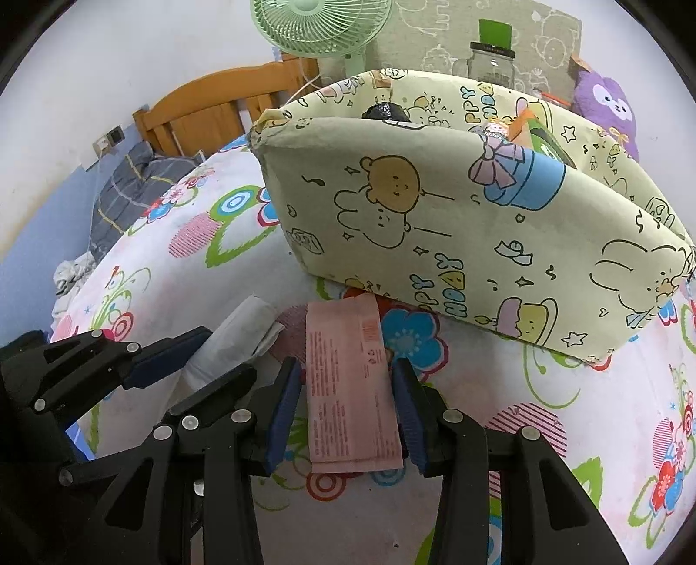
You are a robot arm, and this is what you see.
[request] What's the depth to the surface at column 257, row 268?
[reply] I'd estimate 17.5 centimeters.
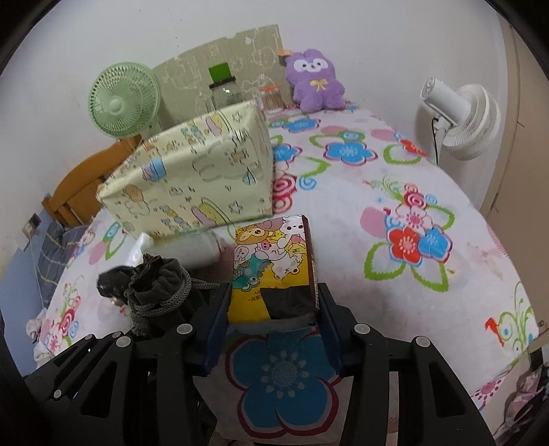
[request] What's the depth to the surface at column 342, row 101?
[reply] I'd estimate 43.4 centimeters.
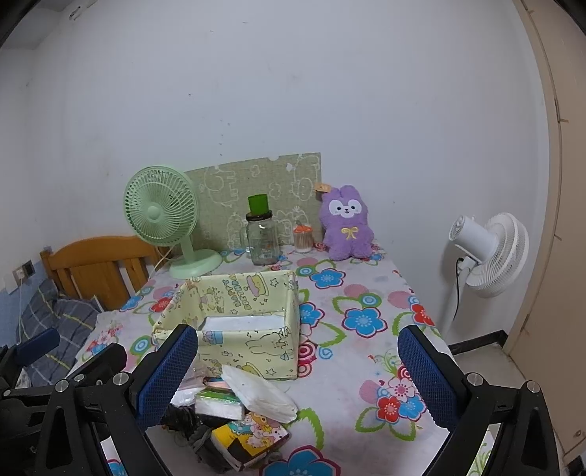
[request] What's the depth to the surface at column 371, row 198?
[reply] I'd estimate 72.7 centimeters.
